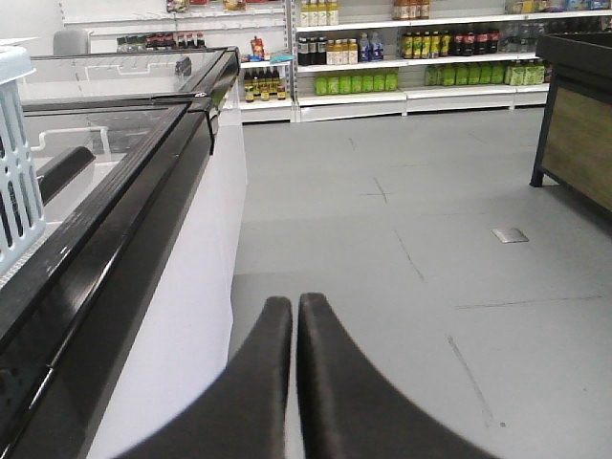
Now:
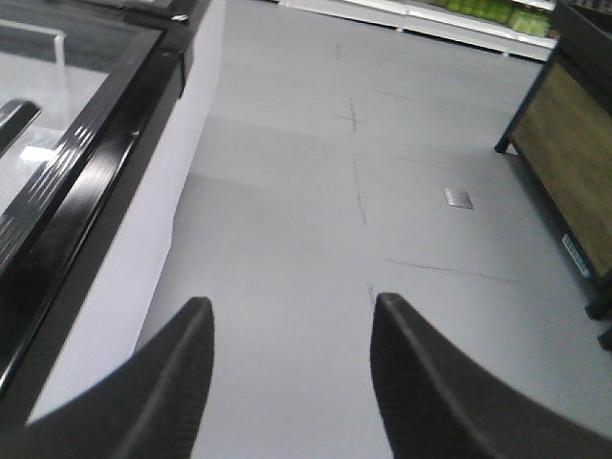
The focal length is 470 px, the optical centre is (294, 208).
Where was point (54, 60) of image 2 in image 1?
[101, 152]
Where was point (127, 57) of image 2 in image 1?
[161, 120]
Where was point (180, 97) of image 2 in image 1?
[211, 153]
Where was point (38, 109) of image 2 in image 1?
[92, 156]
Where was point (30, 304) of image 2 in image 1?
[108, 246]
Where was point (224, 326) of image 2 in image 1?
hidden
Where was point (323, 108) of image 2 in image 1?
[351, 190]
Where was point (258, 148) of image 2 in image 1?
[299, 236]
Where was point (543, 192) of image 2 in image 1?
[595, 207]
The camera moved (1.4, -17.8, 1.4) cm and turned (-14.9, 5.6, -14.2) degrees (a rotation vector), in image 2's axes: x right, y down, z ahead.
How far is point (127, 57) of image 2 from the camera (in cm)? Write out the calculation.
Same point in image 1: (161, 120)
Lens distortion: small
Without the rotation = (161, 120) rotated by (14.9, -5.6, 14.2) degrees = (140, -62)
Disparity in y = -62 − 57 = -119 px
Pixels from centre = -62 − 208 = -270 px
Depth = (focal length × move down − pixels from centre × move ahead) / disparity = (470 × (-17.8) − (-270) × 1.4) / (-119) = (-8366 − (-378)) / (-119) = -7988 / (-119) = 67.1 cm
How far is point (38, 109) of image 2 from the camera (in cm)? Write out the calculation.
Same point in image 1: (92, 156)
Lens distortion: small
Without the rotation = (92, 156) rotated by (14.9, -5.6, 14.2) degrees = (54, -42)
Disparity in y = -42 − 109 = -151 px
Pixels from centre = -42 − 208 = -250 px
Depth = (focal length × move down − pixels from centre × move ahead) / disparity = (470 × (-17.8) − (-250) × 1.4) / (-151) = (-8366 − (-350)) / (-151) = -8016 / (-151) = 53.1 cm
